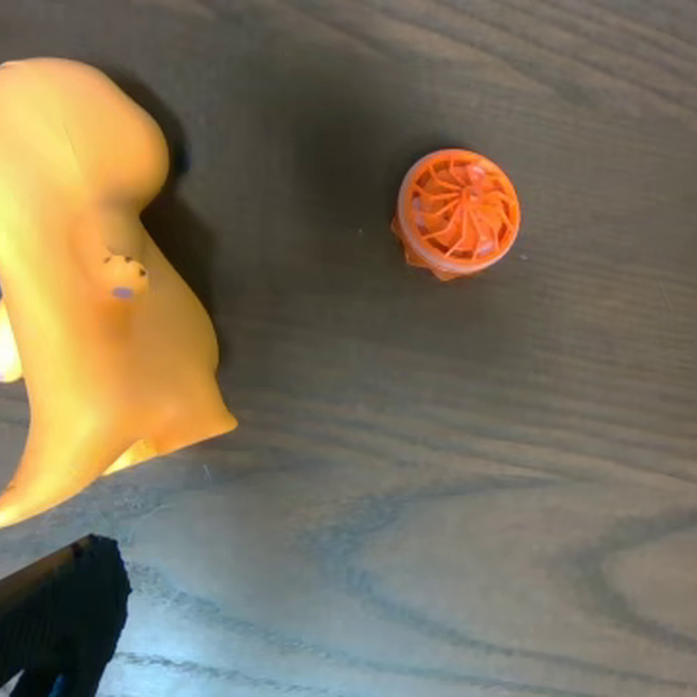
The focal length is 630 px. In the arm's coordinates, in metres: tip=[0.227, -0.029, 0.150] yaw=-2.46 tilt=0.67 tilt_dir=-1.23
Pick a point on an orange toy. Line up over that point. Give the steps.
Orange toy: pixel (45, 161)
Where the gripper would land: (305, 497)
Offset right in the image ≈ -0.088 m
Offset up in the image ≈ 0.103 m
Image right, in the arm's axes = (cos(yaw), sin(yaw)) = (cos(-2.46), sin(-2.46)) = (-0.777, -0.630)
Image up, in the arm's axes = (-sin(yaw), cos(yaw)) = (0.630, -0.777)
Move = offset right × image right + offset up × image up = -0.088 × (-0.777, -0.630) + 0.103 × (0.630, -0.777) = (0.133, -0.025) m
Target = tip + move = (0.227, -0.029) + (0.133, -0.025) = (0.360, -0.054) m
Length of the move = √(0.133² + (-0.025)²) = 0.135 m
Already lined up (within 0.02 m)? 0.135 ≥ 0.02, so no
